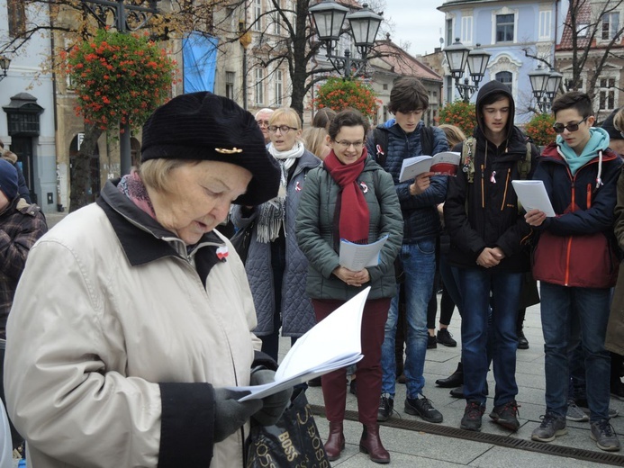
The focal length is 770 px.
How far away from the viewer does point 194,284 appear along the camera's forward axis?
6.91ft

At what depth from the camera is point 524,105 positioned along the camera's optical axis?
48312 millimetres

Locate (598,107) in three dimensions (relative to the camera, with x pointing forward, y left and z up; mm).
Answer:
(47844, -17751, 7843)

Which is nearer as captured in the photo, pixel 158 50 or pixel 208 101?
pixel 208 101

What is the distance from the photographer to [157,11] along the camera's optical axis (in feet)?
37.7

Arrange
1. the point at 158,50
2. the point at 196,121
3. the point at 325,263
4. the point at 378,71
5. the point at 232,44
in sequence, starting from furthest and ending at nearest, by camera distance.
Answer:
1. the point at 378,71
2. the point at 232,44
3. the point at 158,50
4. the point at 325,263
5. the point at 196,121

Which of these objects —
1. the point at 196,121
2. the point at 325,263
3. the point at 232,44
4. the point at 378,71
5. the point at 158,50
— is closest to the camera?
the point at 196,121

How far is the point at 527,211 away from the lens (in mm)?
4875

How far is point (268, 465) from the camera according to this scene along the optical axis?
2.17m

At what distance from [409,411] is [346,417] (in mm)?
465

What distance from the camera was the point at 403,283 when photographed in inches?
243

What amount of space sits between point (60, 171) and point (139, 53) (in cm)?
1882

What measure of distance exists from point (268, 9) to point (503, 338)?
36.4 metres

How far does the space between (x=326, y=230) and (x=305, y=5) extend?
47.6 ft

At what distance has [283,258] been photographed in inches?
226

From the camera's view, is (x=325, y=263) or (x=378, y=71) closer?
(x=325, y=263)

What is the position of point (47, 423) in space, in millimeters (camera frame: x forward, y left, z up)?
(1815, 623, -446)

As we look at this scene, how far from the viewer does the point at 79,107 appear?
12.4 meters

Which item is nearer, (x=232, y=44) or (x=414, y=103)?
(x=414, y=103)

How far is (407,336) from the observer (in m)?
5.67

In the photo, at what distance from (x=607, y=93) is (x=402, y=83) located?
48.0 metres

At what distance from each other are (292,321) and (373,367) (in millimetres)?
953

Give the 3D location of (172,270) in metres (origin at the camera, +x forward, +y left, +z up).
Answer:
(2.06, 0.37, -0.10)
